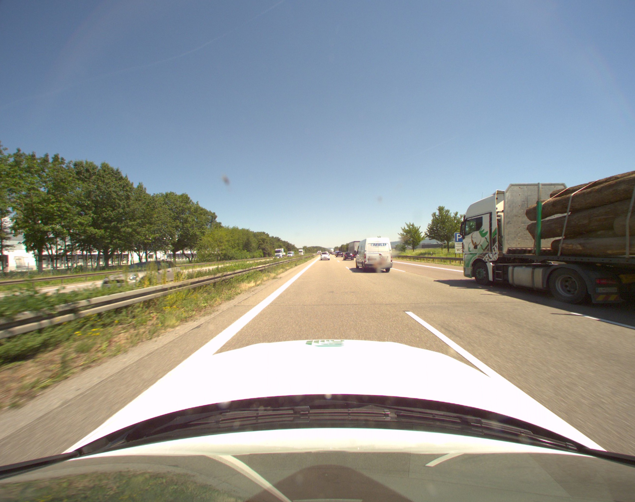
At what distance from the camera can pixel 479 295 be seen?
7.66 metres

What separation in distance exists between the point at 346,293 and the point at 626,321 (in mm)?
6382

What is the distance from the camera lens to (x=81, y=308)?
4178 millimetres

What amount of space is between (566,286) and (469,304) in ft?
9.40

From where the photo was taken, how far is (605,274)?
5.70 metres

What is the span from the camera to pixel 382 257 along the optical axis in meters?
15.7

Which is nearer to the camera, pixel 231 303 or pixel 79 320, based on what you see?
pixel 79 320

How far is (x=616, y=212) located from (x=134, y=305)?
11.6 metres

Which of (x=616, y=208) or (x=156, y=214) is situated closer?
(x=616, y=208)

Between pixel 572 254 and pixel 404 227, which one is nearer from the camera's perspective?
pixel 572 254

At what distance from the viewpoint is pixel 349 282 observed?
1140cm

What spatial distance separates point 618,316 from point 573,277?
5.45ft

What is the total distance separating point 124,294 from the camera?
16.6ft

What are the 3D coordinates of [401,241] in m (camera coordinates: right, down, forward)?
(18.27, -1.80, 54.29)

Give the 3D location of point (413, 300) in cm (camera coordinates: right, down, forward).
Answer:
(273, 149, 711)

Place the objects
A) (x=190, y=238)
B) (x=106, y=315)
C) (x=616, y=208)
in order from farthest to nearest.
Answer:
(x=190, y=238) → (x=616, y=208) → (x=106, y=315)

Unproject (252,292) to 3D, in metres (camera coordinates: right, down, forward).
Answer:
(-2.72, 1.65, 9.29)

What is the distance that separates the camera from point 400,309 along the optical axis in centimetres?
600

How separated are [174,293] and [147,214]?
52479mm

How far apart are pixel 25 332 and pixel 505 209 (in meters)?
12.7

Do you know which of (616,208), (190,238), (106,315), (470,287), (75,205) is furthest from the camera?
(190,238)

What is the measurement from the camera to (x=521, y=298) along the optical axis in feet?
23.2

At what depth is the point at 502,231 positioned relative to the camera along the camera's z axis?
29.5ft
